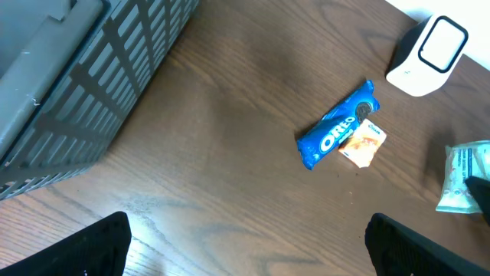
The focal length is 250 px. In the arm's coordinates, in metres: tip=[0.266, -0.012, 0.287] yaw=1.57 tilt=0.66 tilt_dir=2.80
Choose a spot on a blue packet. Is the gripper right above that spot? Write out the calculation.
Blue packet: pixel (341, 121)
Spot straight below the gripper: (196, 190)
Error right in the picture ≈ 0.229 m
Error up in the picture ≈ 0.113 m
Picture right, in the arm's axes = (cos(yaw), sin(yaw)) = (cos(1.57), sin(1.57)) = (0.001, 1.000)
Picture up, in the arm's axes = (-sin(yaw), cos(yaw)) = (-1.000, 0.001)
Move = error right · picture right + error up · picture up = 0.229 · (0.001, 1.000) + 0.113 · (-1.000, 0.001) = (-0.113, 0.229) m
Goal = tip + move = (0.266, -0.012) + (-0.113, 0.229) = (0.153, 0.217) m
Distance to move = √((-0.113)² + 0.229²) = 0.255 m
Lined up (within 0.02 m)? 0.255 ≥ 0.02, so no
